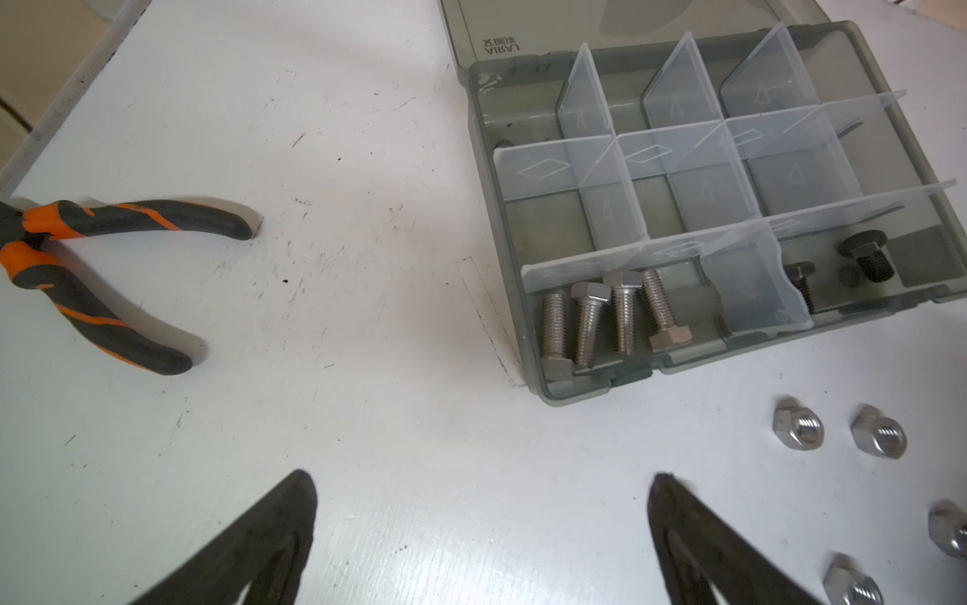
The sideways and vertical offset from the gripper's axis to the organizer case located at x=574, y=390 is 5 cm right and 3 cm down.
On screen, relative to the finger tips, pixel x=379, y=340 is higher.
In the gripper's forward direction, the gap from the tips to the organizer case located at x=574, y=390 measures 7 cm.
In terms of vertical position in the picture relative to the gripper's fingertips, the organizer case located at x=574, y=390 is further up.
